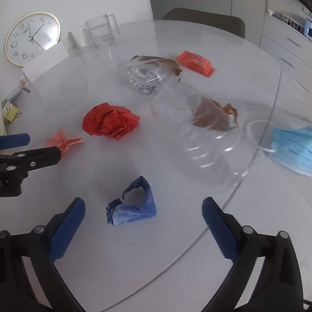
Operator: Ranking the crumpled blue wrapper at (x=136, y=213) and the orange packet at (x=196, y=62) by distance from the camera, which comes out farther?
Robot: orange packet
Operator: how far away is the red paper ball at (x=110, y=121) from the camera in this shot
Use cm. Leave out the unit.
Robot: 17.3
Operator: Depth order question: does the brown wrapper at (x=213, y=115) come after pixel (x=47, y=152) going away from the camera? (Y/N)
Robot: Y.
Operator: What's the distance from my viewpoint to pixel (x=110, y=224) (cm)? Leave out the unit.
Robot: 14.8
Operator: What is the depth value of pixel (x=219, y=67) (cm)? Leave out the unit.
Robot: 27.4
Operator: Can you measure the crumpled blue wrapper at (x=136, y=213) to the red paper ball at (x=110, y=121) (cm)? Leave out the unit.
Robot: 11.3
